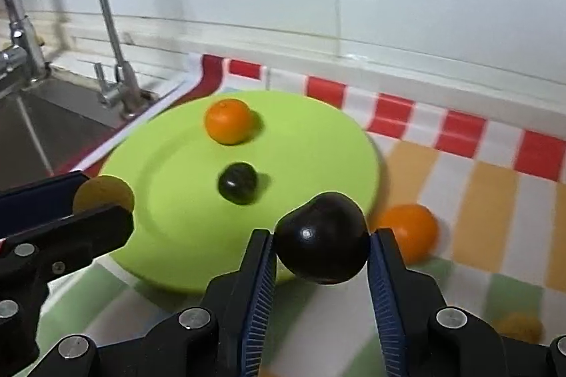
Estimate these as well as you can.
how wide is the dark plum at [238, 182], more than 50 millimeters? no
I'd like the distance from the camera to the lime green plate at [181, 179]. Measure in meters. 0.312 meters
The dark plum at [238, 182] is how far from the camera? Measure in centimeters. 27.7 centimeters
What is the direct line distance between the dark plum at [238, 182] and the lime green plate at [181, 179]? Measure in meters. 0.064 meters
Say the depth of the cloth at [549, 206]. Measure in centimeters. 27.4 centimeters
